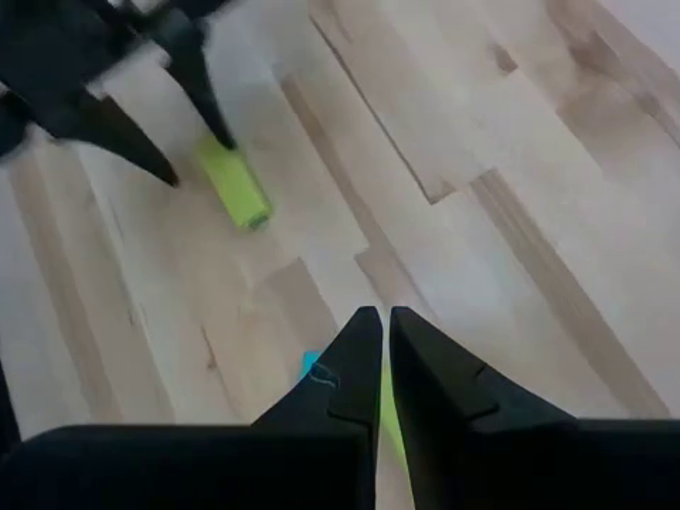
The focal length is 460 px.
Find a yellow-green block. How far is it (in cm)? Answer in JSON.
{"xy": [224, 163], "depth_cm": 31.8}
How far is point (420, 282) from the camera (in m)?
0.275
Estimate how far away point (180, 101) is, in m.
0.357
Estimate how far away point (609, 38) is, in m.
0.259
